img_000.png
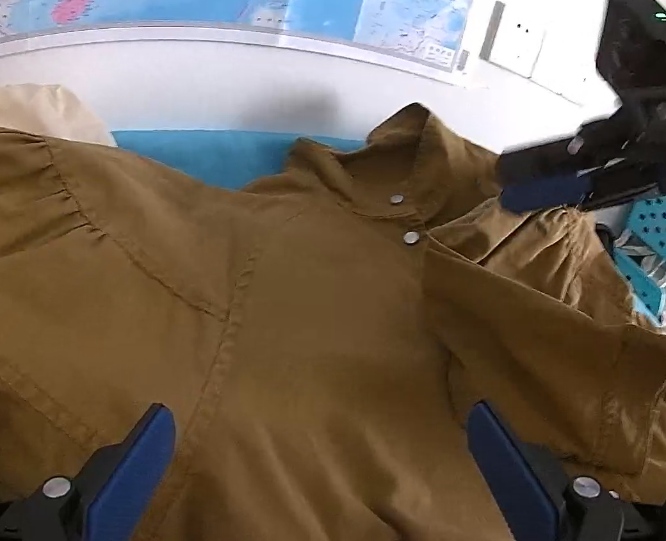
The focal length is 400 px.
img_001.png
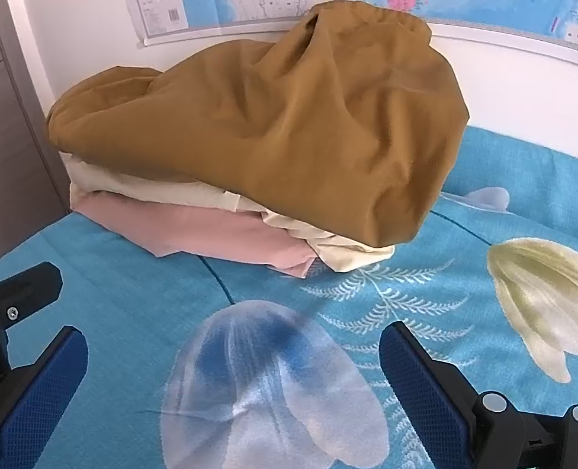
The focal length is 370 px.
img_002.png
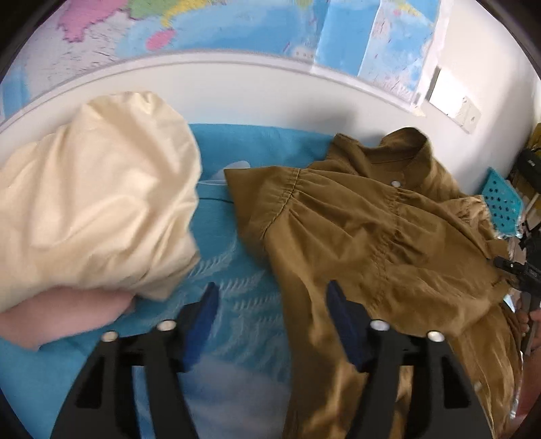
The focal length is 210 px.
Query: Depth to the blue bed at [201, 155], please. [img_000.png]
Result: 0.360 m
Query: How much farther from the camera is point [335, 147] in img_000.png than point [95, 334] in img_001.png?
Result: 0.180 m
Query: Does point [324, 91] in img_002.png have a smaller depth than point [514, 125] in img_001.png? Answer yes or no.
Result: yes
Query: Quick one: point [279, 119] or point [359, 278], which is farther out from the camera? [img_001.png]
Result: point [359, 278]
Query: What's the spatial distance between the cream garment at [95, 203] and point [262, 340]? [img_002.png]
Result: 0.149 m
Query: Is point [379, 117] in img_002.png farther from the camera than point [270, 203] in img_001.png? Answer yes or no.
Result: yes
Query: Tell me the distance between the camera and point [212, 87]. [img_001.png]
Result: 0.254 m
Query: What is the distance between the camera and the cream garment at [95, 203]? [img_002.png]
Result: 0.094 m
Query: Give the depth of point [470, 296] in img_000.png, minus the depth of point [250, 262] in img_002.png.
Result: 0.030 m
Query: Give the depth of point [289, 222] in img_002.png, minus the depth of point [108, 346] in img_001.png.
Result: -0.056 m
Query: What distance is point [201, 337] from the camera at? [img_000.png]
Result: 0.183 m
